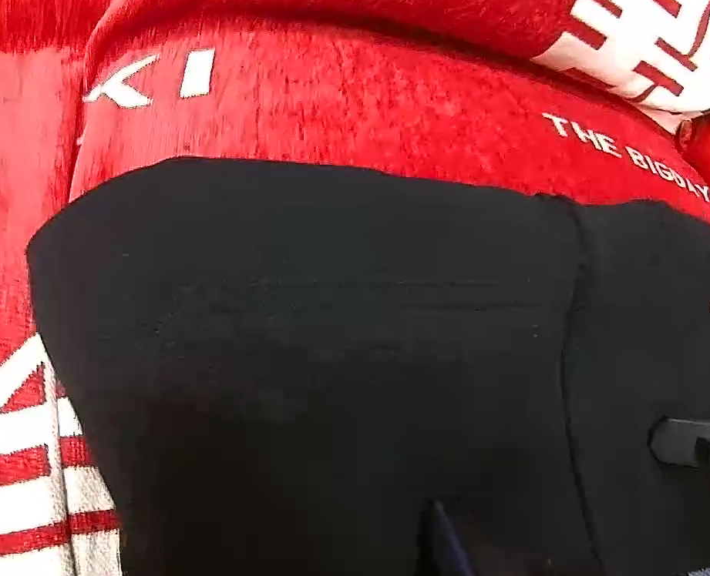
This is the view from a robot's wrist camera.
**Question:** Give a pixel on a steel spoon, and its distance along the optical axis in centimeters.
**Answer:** Not visible.

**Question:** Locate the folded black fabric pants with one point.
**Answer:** 321,350

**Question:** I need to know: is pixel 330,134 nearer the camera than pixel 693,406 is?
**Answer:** No.

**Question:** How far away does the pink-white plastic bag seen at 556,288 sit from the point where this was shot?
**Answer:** Pink-white plastic bag not visible.

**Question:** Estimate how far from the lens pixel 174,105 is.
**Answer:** 23.9 cm.

